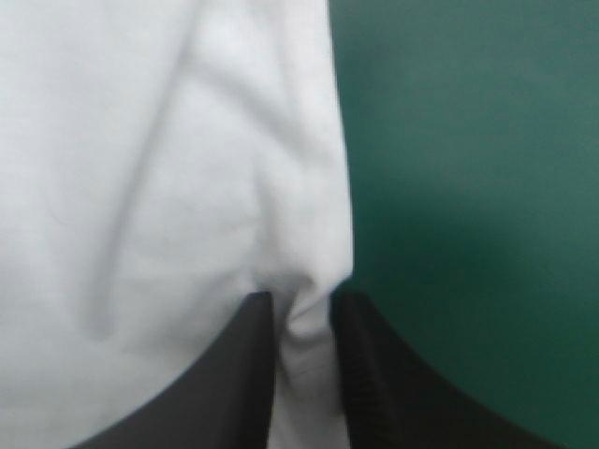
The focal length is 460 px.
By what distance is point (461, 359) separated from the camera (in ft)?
0.38

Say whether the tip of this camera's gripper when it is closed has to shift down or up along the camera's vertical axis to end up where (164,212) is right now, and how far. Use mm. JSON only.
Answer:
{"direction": "up", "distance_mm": 30}

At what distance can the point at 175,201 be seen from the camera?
0.363ft

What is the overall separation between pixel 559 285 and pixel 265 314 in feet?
0.22

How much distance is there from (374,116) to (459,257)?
0.04 m

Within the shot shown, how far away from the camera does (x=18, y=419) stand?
128 mm

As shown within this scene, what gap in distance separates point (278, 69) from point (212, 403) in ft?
0.22

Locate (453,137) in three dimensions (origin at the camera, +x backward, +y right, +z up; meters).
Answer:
(-0.098, 0.033, 0.014)

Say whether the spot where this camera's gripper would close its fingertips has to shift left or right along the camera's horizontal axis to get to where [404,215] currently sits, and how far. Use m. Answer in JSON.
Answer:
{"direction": "right", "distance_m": 0.023}

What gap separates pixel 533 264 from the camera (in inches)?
4.20

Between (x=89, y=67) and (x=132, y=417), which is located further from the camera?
(x=89, y=67)

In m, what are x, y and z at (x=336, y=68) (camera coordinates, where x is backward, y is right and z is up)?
(-0.096, 0.008, 0.028)

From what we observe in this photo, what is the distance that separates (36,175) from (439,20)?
0.09 m

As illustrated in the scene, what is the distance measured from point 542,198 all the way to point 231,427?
0.08 m

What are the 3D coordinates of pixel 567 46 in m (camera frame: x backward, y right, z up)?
(-0.091, 0.053, 0.031)

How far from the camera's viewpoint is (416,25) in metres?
0.09

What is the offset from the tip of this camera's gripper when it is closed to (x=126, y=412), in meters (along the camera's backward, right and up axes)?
(-0.006, -0.048, -0.025)

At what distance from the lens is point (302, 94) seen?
100 millimetres

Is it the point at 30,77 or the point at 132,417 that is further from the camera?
the point at 30,77

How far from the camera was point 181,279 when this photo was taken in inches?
4.57

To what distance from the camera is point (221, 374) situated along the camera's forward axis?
80 mm

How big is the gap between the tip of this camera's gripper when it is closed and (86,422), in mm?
67

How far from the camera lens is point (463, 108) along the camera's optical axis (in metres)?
0.10

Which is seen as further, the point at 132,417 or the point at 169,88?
the point at 169,88

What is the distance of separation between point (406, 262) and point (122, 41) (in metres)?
0.08

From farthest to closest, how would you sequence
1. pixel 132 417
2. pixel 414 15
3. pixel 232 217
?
pixel 232 217 > pixel 414 15 > pixel 132 417

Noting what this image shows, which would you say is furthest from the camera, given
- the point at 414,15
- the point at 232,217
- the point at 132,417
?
the point at 232,217
